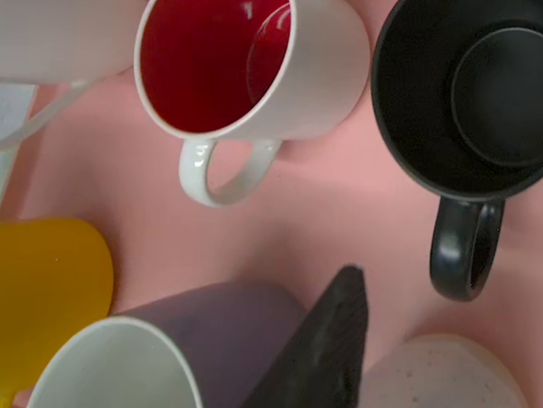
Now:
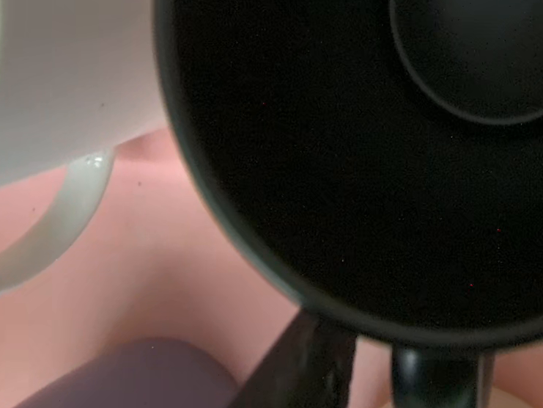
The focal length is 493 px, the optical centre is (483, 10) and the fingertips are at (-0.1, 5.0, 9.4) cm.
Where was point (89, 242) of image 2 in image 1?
[246, 206]
